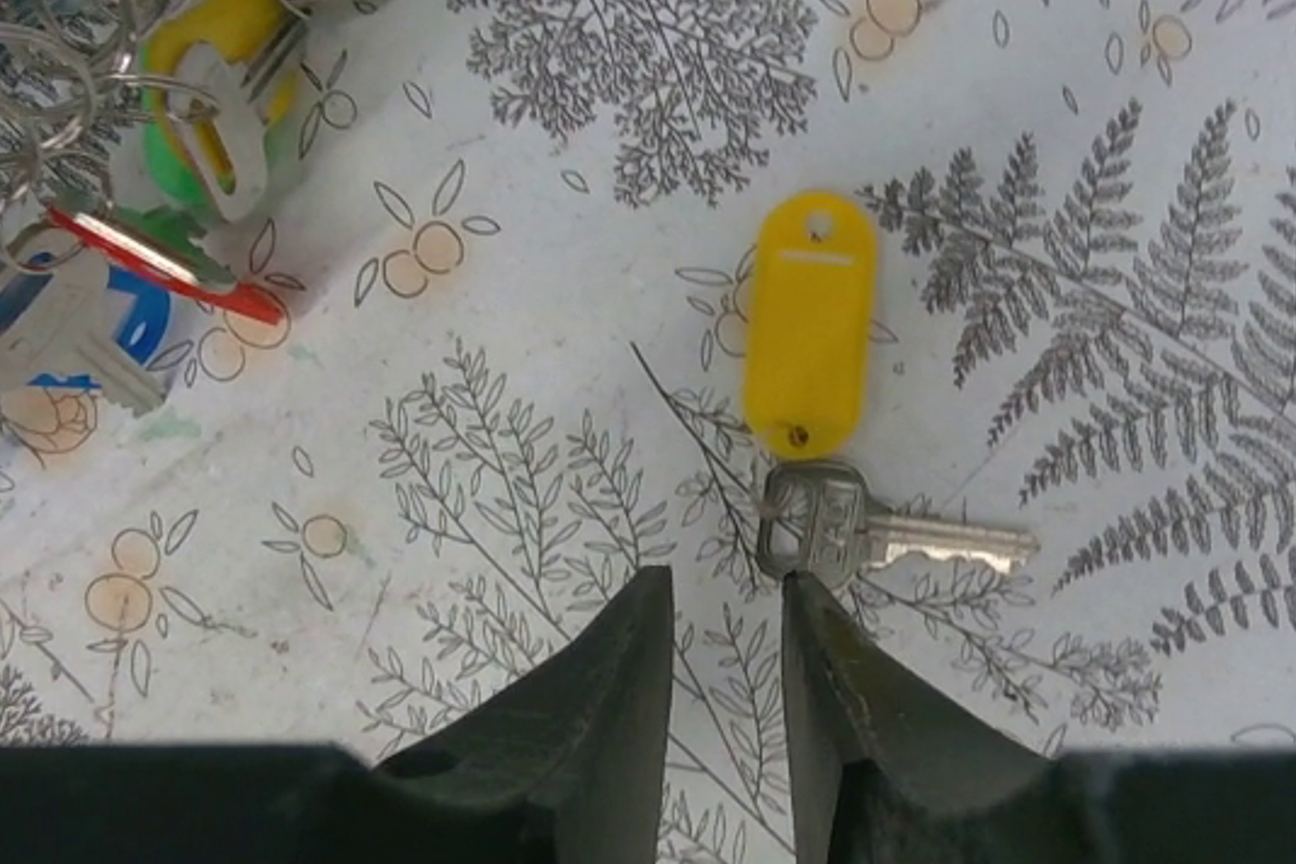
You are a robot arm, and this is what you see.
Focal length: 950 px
<question>I need the width of the yellow key at (814, 265). Answer in a sentence.</question>
<answer>I'd estimate 0.021 metres.</answer>
<question>Distance of the yellow key at (814, 265) from the lens? Tell me briefly.</question>
<answer>Somewhere near 0.174 metres.</answer>
<question>The yellow key at (814, 265) length? Answer in a sentence.</question>
<answer>It measures roughly 0.049 metres.</answer>
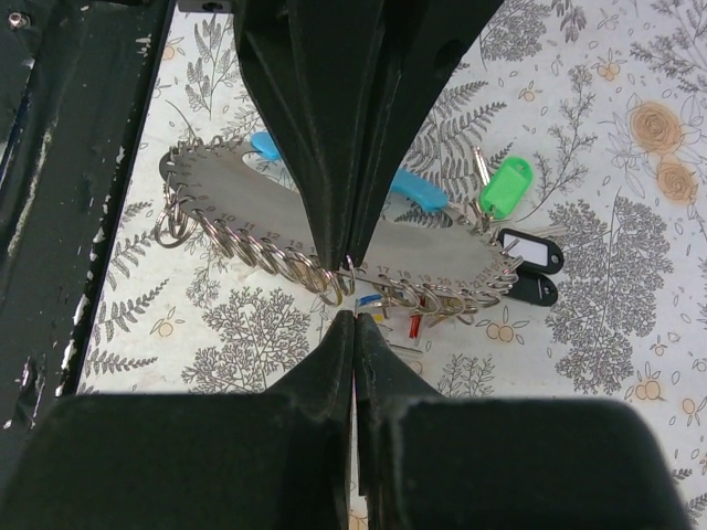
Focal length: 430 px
<question>I need the width of the green tag at (512, 181). Answer in a sentence.</question>
<answer>I'd estimate 0.021 metres.</answer>
<question>Distance of the green tag at (512, 181) from the lens? Tell me briefly.</question>
<answer>Somewhere near 0.263 metres.</answer>
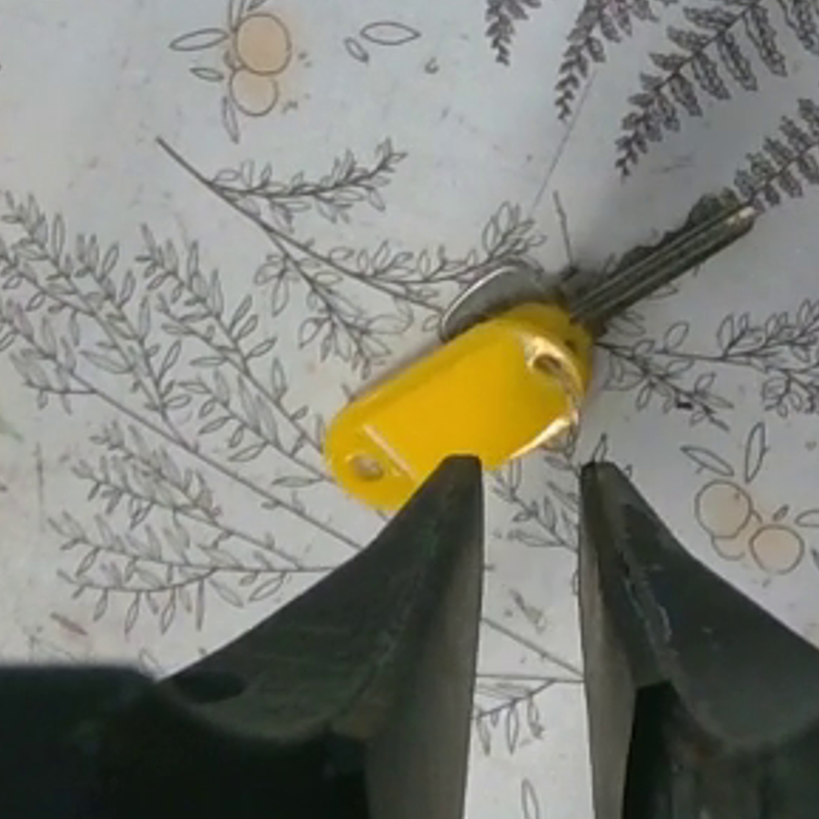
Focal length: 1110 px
<question>Distance of the yellow key at (503, 389) from the lens? Tell me briefly.</question>
<answer>Somewhere near 0.170 metres.</answer>
